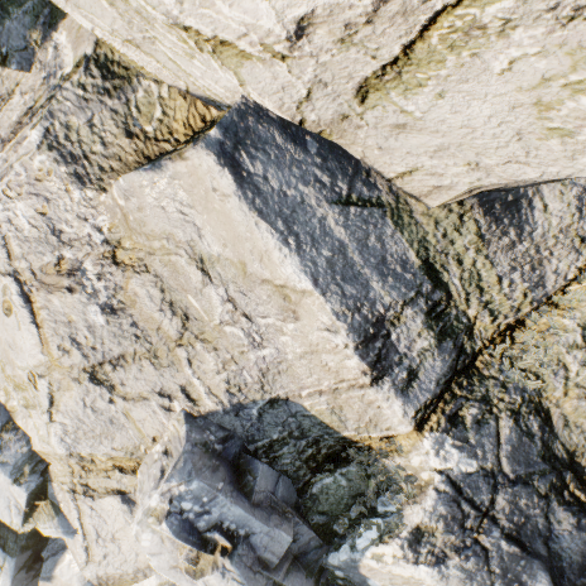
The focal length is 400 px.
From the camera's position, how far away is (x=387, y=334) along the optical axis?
6.03 m

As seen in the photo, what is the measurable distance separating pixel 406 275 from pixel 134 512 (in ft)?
24.2

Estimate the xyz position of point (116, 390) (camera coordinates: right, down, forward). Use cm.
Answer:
(-332, 183, 766)

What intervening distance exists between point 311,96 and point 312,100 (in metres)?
0.06

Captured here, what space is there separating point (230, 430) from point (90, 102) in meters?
5.95

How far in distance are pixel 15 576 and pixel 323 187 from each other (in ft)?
37.8

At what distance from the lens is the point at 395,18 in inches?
141

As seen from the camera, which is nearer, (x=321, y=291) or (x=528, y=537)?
(x=321, y=291)

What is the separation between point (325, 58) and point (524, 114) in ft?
6.99

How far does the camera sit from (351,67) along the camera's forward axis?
434cm

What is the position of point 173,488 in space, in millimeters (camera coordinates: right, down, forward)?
(-1889, 3078, 6478)

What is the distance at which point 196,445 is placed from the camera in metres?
6.98

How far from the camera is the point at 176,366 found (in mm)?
7271

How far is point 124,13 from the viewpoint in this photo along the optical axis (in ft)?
16.0

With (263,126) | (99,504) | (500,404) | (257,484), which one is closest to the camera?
(263,126)

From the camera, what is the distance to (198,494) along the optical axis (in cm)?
652

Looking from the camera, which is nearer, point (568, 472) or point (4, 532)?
point (568, 472)

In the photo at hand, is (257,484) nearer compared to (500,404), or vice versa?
(500,404)

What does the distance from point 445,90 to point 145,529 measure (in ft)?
24.8

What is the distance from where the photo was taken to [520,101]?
12.8ft

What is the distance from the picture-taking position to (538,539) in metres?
6.93

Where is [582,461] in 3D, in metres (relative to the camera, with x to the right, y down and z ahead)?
(4.91, 2.85, 6.93)

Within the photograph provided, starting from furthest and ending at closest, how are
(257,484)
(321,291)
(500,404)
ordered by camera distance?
(257,484)
(500,404)
(321,291)
